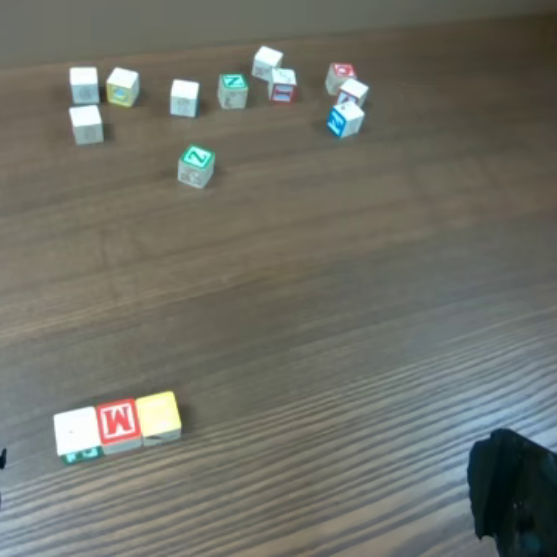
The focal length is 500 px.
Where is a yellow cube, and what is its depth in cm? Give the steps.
Location: (158, 416)
Endpoints: (153, 394), (164, 441)
Size in the image = sqrt((164 - 153)^2 + (441 - 394)^2) = 48 px
Real size ≈ 3.6 cm
Depth = focal length * real size / size in the image = 500 * 3.6 / 48 = 37.5 cm
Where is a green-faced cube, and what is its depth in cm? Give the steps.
Location: (197, 163)
Endpoints: (189, 183), (202, 148)
Size in the image = sqrt((202 - 189)^2 + (183 - 148)^2) = 37 px
Real size ≈ 3.9 cm
Depth = focal length * real size / size in the image = 500 * 3.9 / 37 = 52.7 cm
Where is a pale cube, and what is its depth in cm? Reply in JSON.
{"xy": [268, 56], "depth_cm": 64.5}
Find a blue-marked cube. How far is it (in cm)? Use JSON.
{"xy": [344, 123], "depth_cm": 60.8}
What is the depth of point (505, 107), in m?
0.706
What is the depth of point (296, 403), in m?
0.428
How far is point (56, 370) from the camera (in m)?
0.414
